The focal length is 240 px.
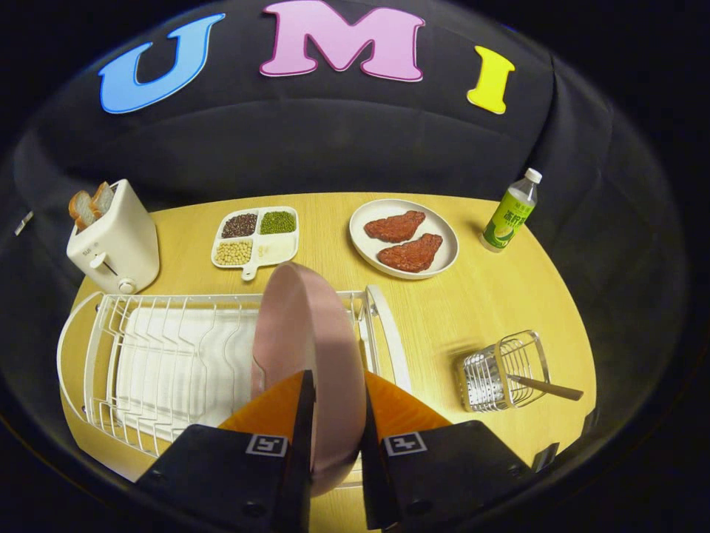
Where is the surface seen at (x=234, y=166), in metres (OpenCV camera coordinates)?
(-0.263, -0.261, 0.454)

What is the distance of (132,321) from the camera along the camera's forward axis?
24.8 cm

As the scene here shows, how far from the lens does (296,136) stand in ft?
1.421

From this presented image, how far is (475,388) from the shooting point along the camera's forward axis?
0.756 feet

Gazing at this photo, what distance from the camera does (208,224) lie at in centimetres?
42.4

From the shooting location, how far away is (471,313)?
1.134 feet

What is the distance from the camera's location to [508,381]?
18.0 cm

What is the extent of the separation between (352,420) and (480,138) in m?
0.725

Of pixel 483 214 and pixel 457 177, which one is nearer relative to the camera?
pixel 483 214

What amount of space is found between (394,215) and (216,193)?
42.2 centimetres

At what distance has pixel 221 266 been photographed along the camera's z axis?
0.345 meters

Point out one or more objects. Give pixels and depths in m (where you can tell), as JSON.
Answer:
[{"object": "spoon", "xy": [544, 386]}, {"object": "bottle", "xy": [512, 210], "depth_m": 0.365}, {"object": "small wire basket", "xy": [504, 371]}, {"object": "white toaster", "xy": [115, 241]}, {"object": "white dish rack", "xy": [152, 354], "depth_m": 0.229}, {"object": "wooden table", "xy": [493, 296], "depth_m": 0.374}]

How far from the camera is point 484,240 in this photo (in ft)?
1.484

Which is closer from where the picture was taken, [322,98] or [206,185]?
[322,98]

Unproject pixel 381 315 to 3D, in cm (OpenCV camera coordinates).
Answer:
(2.3, 4.8, 20.4)

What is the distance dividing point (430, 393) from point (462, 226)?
0.395 m

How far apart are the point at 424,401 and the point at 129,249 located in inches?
18.81

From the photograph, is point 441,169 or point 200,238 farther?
point 441,169
